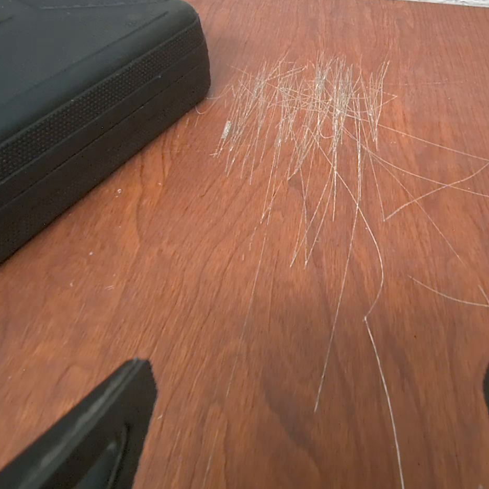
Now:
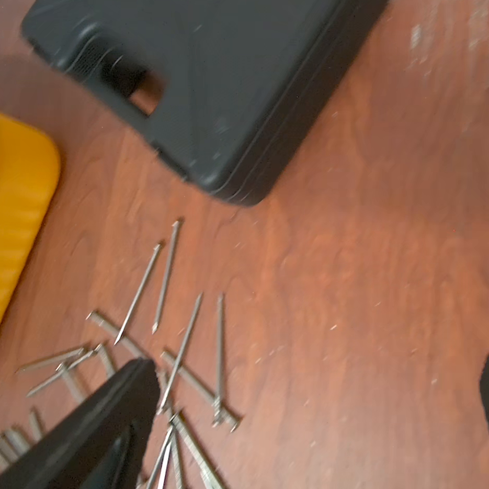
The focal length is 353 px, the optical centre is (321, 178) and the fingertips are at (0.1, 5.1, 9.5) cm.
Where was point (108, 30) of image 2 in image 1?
out of view
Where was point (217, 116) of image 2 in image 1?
out of view
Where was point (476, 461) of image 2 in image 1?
out of view
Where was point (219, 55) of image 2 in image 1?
out of view
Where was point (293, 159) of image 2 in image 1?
[42, 237]
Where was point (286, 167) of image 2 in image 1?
[27, 245]
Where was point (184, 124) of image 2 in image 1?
out of view
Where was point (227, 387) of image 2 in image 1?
out of view
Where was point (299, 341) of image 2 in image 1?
out of view
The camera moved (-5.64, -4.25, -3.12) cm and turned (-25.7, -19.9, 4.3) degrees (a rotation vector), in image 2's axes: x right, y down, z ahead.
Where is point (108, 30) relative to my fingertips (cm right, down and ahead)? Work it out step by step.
Same point in image 1: out of view, so can't triangulate
Depth by eye: about 23.6 cm
Right of the camera: about -14.2 cm
Down from the camera: about -9.3 cm
From the fingertips = (right, down, depth) - fingertips = (-14.2, -9.3, 23.6) - (0.1, 5.1, 9.5) = (-14.3, -14.4, 14.1) cm
Between the fingers? no
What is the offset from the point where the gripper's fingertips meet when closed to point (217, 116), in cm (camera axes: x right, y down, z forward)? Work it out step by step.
Same point in image 1: out of view, so can't triangulate
Depth by eye: about 20.0 cm
Right of the camera: about -5.8 cm
Down from the camera: about -3.3 cm
From the fingertips = (right, down, depth) - fingertips = (-5.8, -3.3, 20.0) - (0.1, 5.1, 9.5) = (-5.9, -8.4, 10.5) cm
Between the fingers? no
